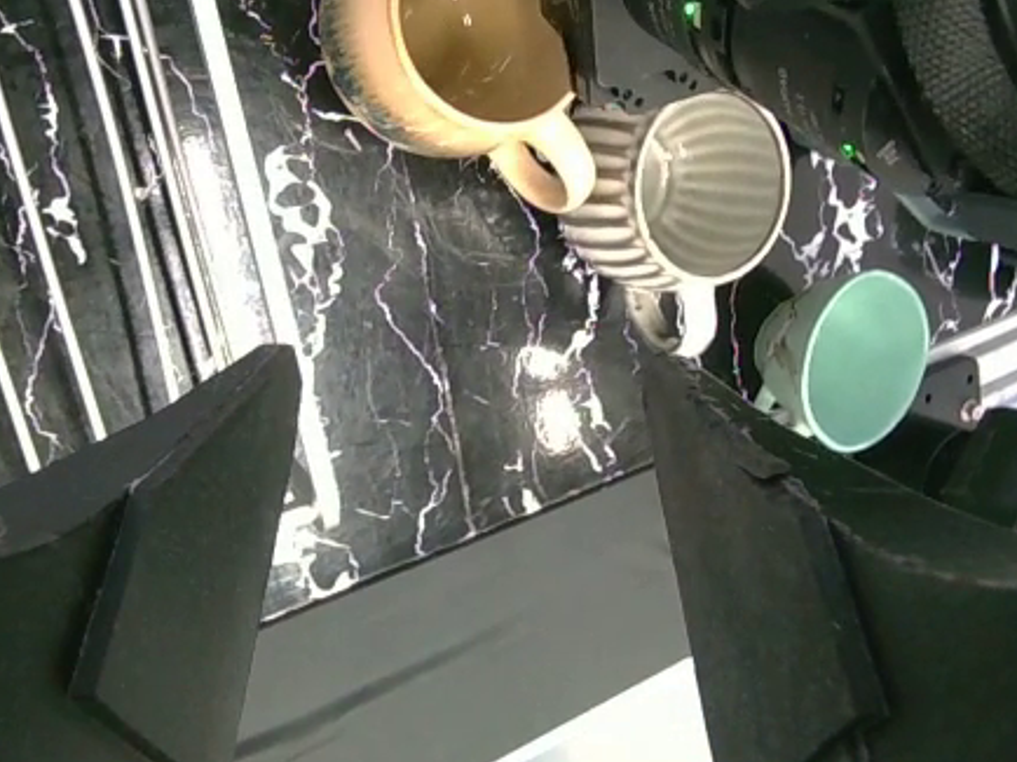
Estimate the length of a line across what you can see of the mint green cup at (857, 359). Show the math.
Actual span ≈ 8.7 cm
Opposite edges: (768, 315), (917, 389)
Span in the image = √((917 - 768)² + (389 - 315)²) = 166 px
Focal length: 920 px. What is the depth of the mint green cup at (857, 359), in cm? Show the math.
Depth = focal length · actual span / span in the image = 920 · 8.7 / 166 = 48.2 cm
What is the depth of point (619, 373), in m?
0.48
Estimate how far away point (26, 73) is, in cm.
34.2
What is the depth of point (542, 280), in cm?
45.1
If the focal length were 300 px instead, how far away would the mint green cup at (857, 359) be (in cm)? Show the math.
Depth = focal length · actual span / span in the image = 300 · 8.7 / 166 = 15.7 cm
